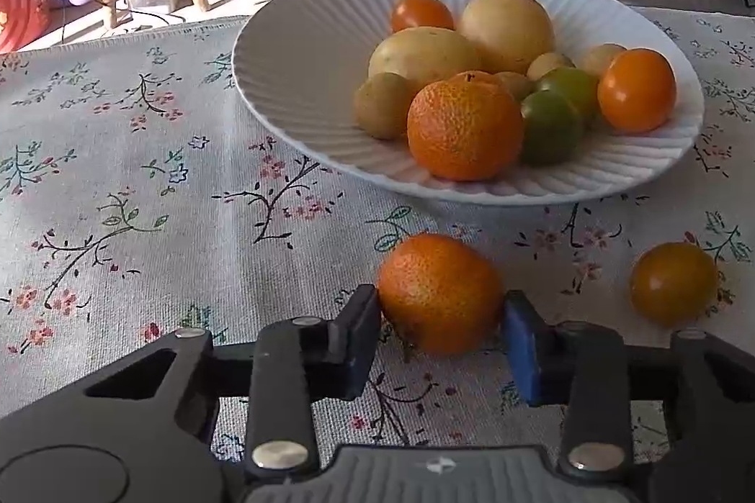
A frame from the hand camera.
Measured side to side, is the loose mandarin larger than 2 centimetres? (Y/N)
Y.
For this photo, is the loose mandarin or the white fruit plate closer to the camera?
The loose mandarin.
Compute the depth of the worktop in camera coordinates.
19.6 centimetres.
